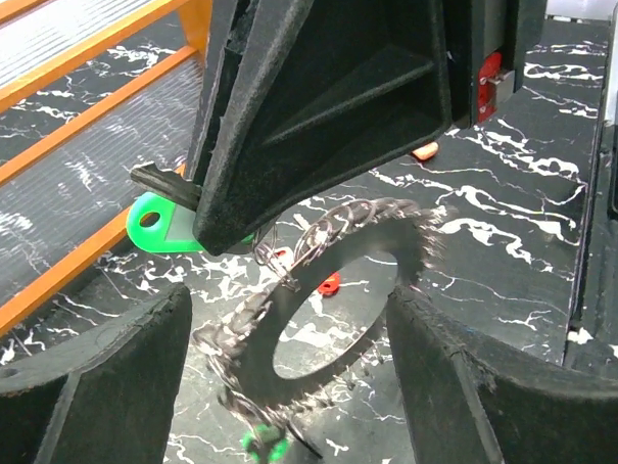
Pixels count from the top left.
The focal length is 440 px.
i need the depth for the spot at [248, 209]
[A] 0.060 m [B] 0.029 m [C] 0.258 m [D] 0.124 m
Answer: [D] 0.124 m
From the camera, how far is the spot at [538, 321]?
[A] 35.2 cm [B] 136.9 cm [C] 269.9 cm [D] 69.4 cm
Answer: [A] 35.2 cm
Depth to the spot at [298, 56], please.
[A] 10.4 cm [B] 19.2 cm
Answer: [A] 10.4 cm
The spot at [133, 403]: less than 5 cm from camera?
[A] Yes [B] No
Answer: [B] No
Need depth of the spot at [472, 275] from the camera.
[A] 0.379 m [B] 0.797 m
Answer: [A] 0.379 m
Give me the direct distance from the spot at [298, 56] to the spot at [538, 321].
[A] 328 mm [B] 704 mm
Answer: [A] 328 mm
